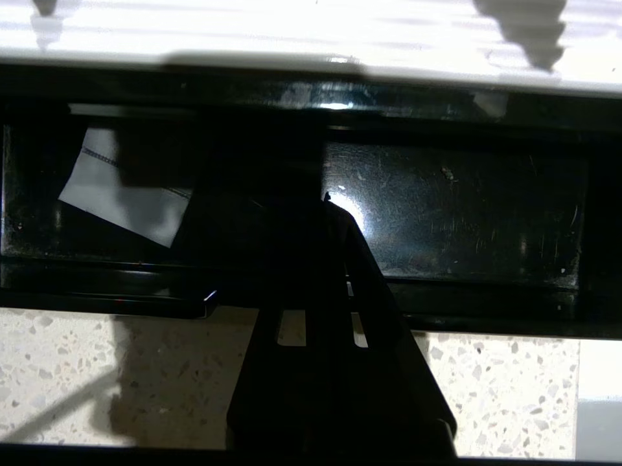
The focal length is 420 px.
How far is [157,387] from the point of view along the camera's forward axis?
5.99 inches

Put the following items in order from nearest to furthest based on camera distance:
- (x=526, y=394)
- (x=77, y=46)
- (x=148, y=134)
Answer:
(x=77, y=46) < (x=148, y=134) < (x=526, y=394)

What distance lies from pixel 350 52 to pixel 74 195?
0.104 metres

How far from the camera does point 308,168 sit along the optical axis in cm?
14.1

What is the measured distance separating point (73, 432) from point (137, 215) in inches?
3.42

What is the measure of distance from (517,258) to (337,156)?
0.072 metres

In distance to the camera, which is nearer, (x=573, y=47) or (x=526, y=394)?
(x=573, y=47)

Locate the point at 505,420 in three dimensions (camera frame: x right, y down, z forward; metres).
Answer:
(0.073, 0.071, 0.162)

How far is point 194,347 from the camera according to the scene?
15.3 centimetres

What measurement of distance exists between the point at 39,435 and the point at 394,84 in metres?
0.171

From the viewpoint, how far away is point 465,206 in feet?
0.482

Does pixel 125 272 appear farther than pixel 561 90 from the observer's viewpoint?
Yes

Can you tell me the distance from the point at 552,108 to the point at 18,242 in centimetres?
16.0

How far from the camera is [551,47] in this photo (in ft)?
0.298

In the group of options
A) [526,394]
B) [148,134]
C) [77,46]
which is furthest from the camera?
[526,394]

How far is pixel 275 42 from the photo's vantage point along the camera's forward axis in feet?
0.283

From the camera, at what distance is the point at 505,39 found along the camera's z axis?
9.0cm

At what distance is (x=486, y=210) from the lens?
148 mm

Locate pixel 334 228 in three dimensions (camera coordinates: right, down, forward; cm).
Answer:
(0.7, -0.1, 12.3)

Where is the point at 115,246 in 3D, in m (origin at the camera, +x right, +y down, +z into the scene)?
(-0.067, 0.005, 0.140)

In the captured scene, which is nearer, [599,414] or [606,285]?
[606,285]

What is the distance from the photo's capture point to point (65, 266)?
13.8 centimetres

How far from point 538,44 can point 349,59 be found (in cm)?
4.0
